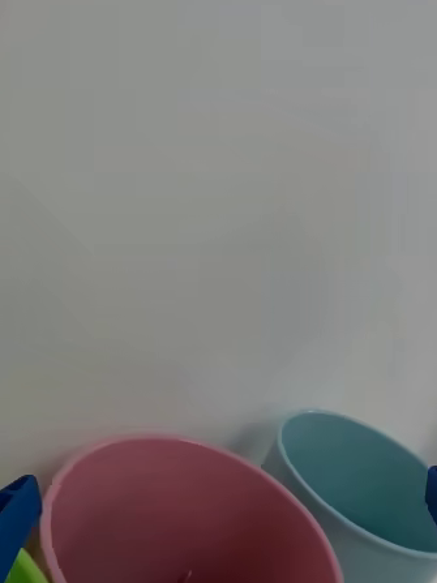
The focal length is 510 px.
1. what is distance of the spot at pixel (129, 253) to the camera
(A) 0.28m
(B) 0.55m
A
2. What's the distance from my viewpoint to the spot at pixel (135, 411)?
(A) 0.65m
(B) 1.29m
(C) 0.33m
C
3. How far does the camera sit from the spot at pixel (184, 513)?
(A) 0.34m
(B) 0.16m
A
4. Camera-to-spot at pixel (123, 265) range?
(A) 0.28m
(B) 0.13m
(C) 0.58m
A
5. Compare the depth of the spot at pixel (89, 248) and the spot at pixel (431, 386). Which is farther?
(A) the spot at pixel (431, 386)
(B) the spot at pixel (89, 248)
A
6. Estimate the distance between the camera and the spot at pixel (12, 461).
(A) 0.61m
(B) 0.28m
B
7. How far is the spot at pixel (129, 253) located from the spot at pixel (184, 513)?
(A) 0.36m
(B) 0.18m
B
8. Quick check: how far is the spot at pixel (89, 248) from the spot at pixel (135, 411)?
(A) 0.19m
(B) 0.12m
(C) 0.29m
B
